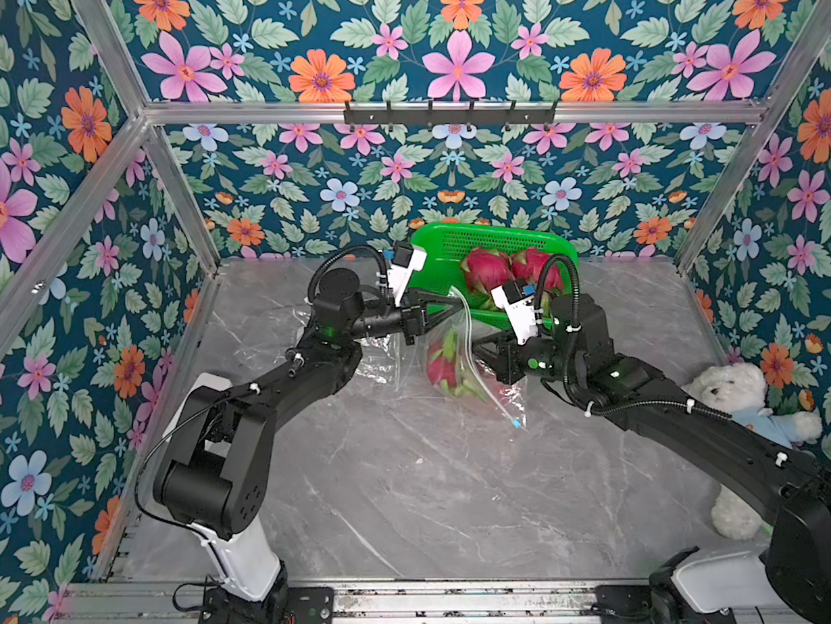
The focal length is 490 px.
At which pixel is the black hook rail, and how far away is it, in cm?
(430, 117), 92.9 cm
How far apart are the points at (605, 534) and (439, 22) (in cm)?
90.2
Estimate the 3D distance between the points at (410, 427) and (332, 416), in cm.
15.3
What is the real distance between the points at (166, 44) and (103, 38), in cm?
9.4
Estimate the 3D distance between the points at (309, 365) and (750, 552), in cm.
54.6
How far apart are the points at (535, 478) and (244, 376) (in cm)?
60.6
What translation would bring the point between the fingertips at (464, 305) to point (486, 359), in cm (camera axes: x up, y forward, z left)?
-8.3, -1.1, -3.3
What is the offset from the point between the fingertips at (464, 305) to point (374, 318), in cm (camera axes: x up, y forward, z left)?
-1.9, -3.6, 13.6
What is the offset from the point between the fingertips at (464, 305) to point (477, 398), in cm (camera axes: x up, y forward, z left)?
-14.6, 0.3, -2.1
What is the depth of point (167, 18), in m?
0.827
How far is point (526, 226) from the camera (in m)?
1.183
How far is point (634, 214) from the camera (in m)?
1.159
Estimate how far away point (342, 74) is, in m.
0.899
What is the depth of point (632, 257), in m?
1.263
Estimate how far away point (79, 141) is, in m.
0.810
